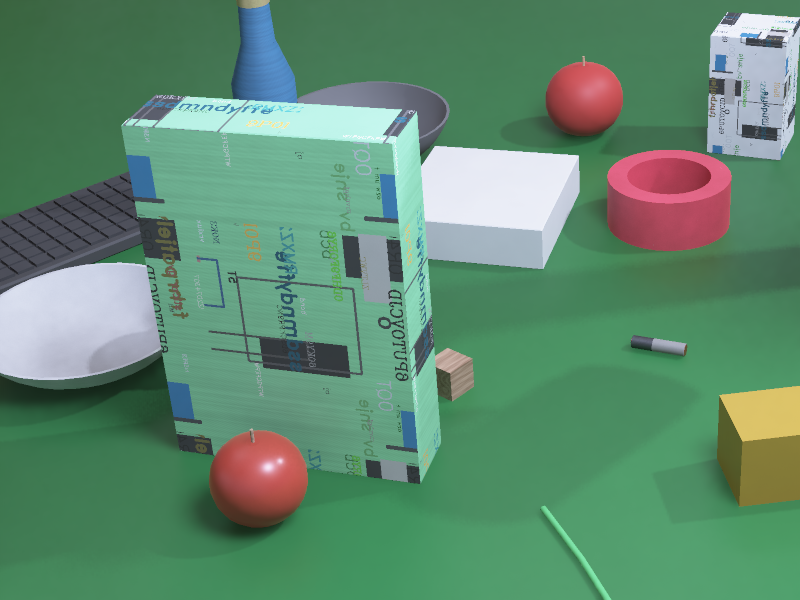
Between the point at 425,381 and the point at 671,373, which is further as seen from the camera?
the point at 671,373

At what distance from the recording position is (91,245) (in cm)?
142.8

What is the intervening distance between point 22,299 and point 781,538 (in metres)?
0.677

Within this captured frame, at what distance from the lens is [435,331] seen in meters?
1.277

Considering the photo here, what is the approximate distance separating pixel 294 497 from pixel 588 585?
0.209 metres

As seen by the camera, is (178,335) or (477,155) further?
(477,155)

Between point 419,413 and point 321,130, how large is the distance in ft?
0.724

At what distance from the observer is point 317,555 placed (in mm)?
1036

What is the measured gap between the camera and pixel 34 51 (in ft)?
6.356

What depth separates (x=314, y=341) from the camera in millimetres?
1060

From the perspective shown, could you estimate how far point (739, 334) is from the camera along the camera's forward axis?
1238mm

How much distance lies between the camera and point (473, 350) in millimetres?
1247

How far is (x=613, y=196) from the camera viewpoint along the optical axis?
1381mm

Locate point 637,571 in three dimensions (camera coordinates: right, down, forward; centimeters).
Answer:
(15.6, 17.9, 99.8)

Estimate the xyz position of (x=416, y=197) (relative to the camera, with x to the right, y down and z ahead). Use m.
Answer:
(0.011, -0.069, 1.020)

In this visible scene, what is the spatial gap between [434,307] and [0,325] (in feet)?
1.217

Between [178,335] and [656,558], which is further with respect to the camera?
[178,335]
